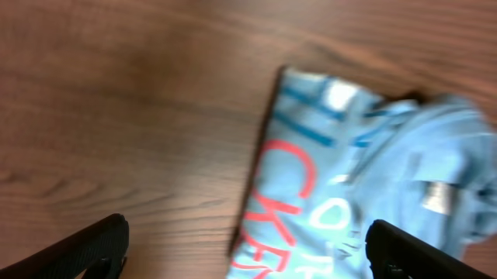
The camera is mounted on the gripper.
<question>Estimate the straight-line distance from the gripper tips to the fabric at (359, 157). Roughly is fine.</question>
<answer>13 cm</answer>
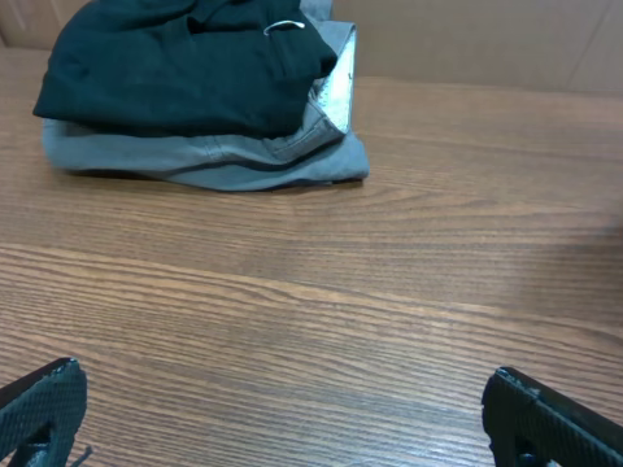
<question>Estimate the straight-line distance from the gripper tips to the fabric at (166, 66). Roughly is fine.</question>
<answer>30 cm</answer>
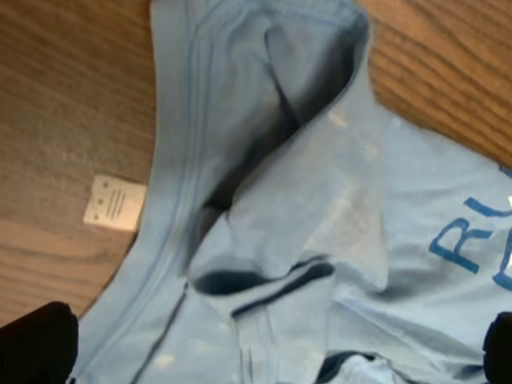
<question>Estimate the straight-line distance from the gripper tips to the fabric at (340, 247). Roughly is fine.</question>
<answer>11 cm</answer>
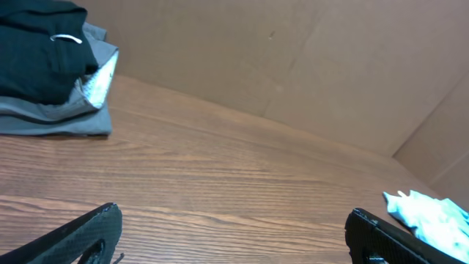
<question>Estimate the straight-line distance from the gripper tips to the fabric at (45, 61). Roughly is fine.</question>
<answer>32 cm</answer>
